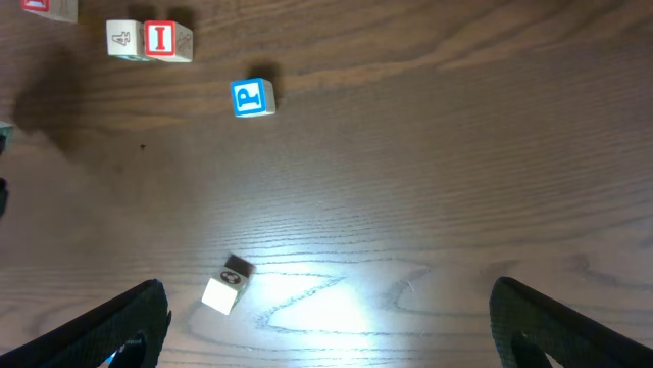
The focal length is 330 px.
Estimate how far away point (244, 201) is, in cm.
33.8
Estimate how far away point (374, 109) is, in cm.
30.3
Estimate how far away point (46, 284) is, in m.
0.397
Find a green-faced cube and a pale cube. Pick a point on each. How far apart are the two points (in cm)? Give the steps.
Green-faced cube: at (123, 38), depth ≈ 29.8 cm
Pale cube: at (227, 284), depth ≈ 32.6 cm
Gap in the image plane ≈ 24.7 cm
Depth gap = 32.6 - 29.8 = 2.8 cm
Straight-line distance = √(gap in the image plane² + depth gap²) = √(24.7² + 2.8²) = 24.9 cm
